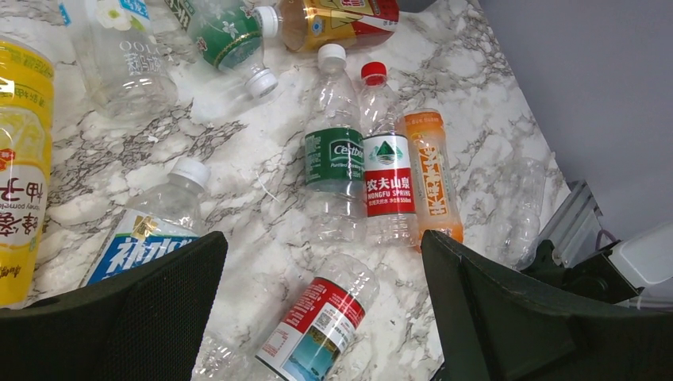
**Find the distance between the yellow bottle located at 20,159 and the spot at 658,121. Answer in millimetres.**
Approximately 848 mm.

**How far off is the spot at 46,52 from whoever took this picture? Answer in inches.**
Depth: 11.3 in.

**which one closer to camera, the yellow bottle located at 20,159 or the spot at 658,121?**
The yellow bottle located at 20,159 is closest.

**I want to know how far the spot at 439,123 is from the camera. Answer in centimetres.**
It's 42.9 cm away.

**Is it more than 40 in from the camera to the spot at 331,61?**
No.

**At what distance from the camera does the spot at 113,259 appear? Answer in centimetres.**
It's 23.3 cm away.

